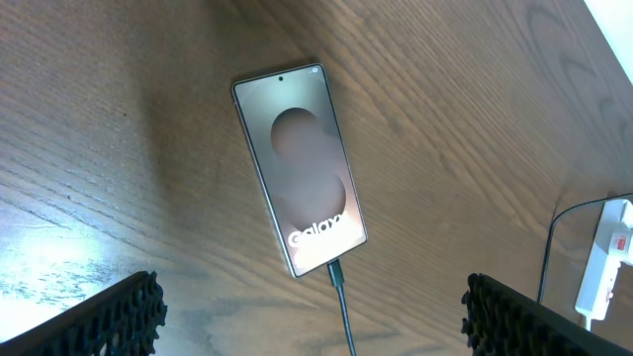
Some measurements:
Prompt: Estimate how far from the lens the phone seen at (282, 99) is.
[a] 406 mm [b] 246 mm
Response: b

